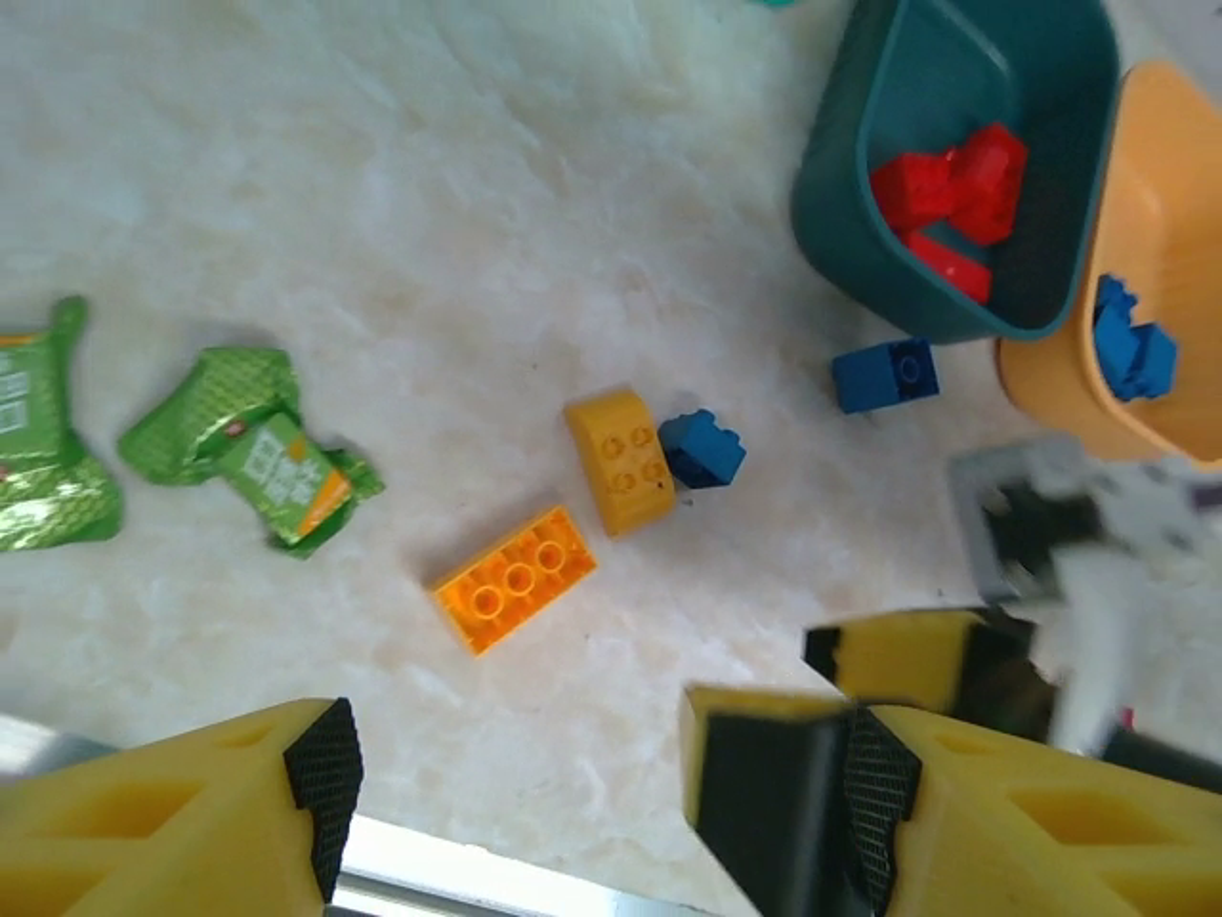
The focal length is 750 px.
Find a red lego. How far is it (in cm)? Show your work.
Pixel: (913, 191)
Edges: (902, 156), (928, 222)
Apparent span = √((928 − 902)² + (222 − 156)²) = 71 px
True span ≈ 3.7 cm
Distance = focal length × true span / apparent span = 750 × 3.7 / 71 = 39.1 cm
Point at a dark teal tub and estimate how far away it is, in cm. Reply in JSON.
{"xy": [927, 71], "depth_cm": 46.2}
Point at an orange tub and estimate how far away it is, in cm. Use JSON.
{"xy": [1159, 209], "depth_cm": 54.9}
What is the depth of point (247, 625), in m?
0.281
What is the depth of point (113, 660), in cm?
26.2
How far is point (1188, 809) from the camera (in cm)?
6.5
